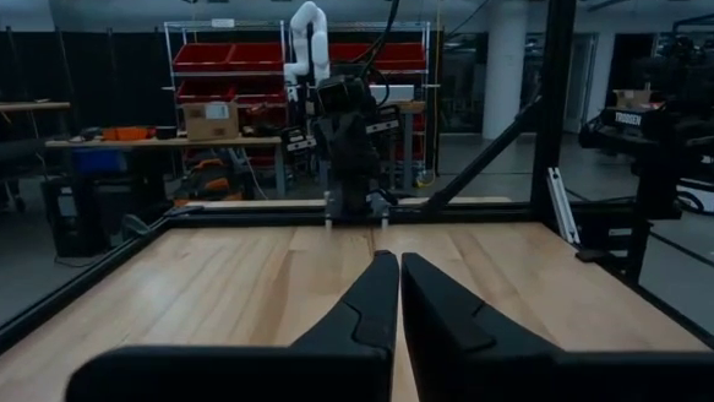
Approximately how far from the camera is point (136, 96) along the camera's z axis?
4.035 metres

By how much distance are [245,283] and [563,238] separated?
545mm

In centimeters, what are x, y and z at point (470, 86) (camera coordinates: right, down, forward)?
(144.4, -144.7, 498.4)

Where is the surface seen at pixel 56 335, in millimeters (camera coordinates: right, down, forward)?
(-318, 143, 425)

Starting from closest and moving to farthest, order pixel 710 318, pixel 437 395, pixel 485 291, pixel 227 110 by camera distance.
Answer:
pixel 437 395 < pixel 485 291 < pixel 710 318 < pixel 227 110

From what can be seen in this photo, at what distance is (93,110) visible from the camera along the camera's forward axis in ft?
12.982

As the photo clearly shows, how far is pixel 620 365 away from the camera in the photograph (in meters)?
0.034

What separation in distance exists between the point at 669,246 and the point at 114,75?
5.072m

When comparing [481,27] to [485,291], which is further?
[481,27]

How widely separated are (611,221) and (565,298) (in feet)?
1.276

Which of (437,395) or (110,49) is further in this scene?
(110,49)

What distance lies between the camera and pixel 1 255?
9.600ft

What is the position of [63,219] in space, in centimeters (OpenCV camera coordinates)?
(-209.5, 13.6, 286.8)

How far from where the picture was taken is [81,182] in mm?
2812

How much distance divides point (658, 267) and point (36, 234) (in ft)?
15.207

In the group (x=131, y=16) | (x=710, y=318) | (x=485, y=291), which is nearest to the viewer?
(x=485, y=291)

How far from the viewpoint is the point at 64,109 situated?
366.0 cm

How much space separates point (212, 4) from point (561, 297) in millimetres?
5132

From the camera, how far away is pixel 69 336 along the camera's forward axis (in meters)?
0.423

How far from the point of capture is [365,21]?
472.2 cm

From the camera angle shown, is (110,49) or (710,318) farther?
(110,49)

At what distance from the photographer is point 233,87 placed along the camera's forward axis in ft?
11.976

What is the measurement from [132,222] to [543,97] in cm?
80.0
